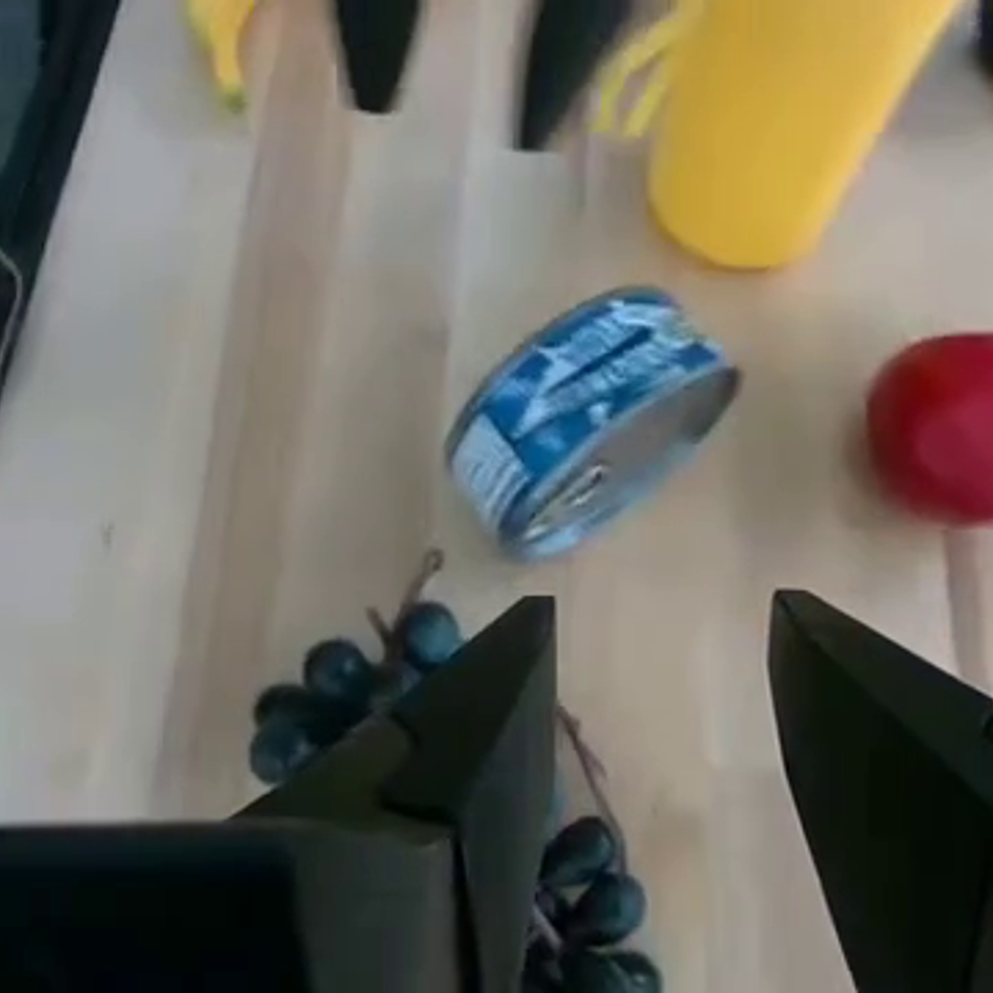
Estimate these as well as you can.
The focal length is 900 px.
How far is the yellow plastic squeeze bottle displaced sideways from the gripper fingers? Answer in inches.
Right: 1.6 inches.

How far is the red fruit displaced sideways from the gripper fingers? Answer in inches.
Right: 4.0 inches.

How far is the can displaced sideways from the gripper fingers? Answer in inches.
Left: 0.4 inches.

Tell me whether the hand should shift up or down, as the wrist camera sees it, to point at the yellow plastic squeeze bottle.
Up.

